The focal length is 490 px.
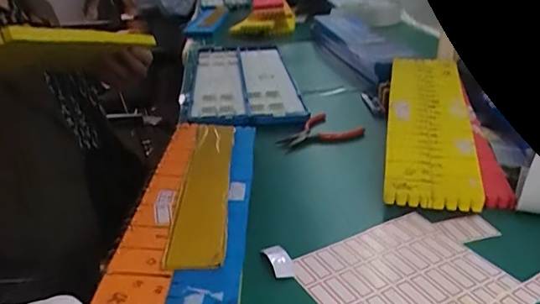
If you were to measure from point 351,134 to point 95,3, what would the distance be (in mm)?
1951

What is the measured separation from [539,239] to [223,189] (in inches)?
12.17

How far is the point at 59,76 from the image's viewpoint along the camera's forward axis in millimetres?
673

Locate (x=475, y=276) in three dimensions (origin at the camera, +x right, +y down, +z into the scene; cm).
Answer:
(16.5, 10.0, 39.1)

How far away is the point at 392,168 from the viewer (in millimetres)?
505

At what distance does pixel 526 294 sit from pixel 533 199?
118 millimetres

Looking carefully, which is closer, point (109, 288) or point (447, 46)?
point (109, 288)

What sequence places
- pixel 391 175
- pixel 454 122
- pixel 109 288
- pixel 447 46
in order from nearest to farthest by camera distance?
pixel 109 288 < pixel 391 175 < pixel 454 122 < pixel 447 46

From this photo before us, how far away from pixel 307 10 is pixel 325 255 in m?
1.13

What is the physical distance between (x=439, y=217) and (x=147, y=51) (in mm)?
467

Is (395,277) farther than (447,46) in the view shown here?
No

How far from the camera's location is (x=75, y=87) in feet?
2.31

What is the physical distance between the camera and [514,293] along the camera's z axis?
0.38 metres

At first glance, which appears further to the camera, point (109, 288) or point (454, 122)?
point (454, 122)

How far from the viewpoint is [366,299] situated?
37.2 cm

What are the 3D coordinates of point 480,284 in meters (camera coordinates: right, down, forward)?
(0.166, 0.104, 0.384)

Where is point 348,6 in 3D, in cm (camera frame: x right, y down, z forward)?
(21.7, -40.3, 134.8)

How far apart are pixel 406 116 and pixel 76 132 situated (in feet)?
1.56

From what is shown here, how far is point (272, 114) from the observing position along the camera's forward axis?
0.69m

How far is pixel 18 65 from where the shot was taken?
1.590 feet

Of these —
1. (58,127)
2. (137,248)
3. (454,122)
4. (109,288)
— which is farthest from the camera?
(58,127)

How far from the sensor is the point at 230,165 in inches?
20.04

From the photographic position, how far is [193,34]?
1.24 metres
